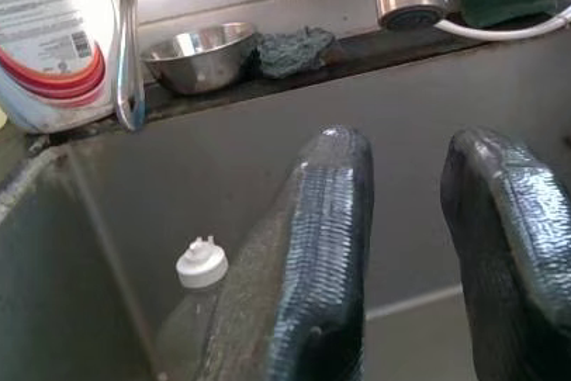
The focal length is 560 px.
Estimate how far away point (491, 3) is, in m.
0.453
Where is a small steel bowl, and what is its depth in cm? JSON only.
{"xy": [197, 62], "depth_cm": 38.8}
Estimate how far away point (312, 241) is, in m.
0.064
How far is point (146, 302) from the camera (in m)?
0.433
